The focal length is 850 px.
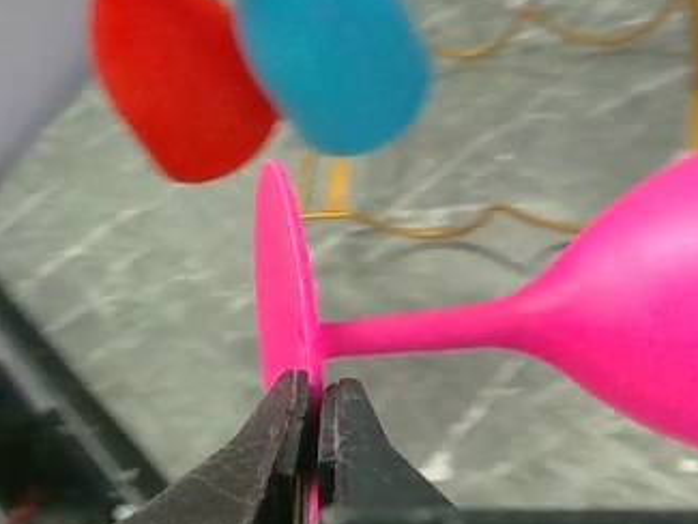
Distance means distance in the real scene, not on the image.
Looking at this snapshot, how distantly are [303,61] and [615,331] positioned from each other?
0.24 m

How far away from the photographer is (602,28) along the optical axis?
599 millimetres

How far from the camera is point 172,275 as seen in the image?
66.1cm

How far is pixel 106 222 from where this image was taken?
715mm

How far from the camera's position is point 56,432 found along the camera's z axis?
634 mm

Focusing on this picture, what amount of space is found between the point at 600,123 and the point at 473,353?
0.585 feet

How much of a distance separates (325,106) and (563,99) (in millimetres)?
257

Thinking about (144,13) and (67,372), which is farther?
(67,372)

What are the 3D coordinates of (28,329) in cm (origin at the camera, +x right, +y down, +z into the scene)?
(-26.6, 5.6, 70.0)

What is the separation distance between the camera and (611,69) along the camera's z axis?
0.58 m

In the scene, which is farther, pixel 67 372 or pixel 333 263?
pixel 67 372

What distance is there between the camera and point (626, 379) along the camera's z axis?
6.83 inches

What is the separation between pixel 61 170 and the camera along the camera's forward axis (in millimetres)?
765

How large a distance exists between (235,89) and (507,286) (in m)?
0.23

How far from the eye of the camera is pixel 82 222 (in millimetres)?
726

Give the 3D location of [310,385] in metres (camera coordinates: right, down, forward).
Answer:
(-0.006, 0.020, 0.138)

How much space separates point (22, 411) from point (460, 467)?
1.162ft

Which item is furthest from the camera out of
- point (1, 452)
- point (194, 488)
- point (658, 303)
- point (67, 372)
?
point (67, 372)

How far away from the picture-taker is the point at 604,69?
1.918 feet

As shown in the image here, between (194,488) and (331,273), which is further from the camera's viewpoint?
(331,273)

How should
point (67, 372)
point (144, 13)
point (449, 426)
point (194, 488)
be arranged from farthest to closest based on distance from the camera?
1. point (67, 372)
2. point (449, 426)
3. point (144, 13)
4. point (194, 488)

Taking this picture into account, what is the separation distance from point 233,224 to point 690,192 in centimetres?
51.0

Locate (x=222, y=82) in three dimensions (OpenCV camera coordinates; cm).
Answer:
(-6.1, -8.6, 40.8)
